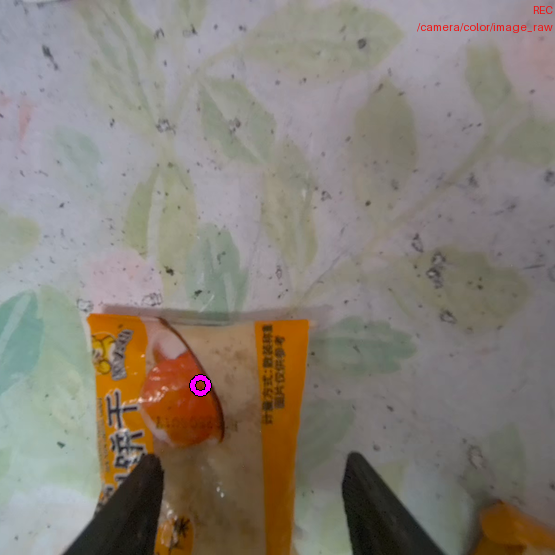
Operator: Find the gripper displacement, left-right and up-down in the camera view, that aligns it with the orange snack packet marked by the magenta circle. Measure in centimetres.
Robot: Left 1.5cm, up 2.0cm.
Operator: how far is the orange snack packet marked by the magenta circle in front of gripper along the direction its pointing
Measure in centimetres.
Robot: 1.4cm.
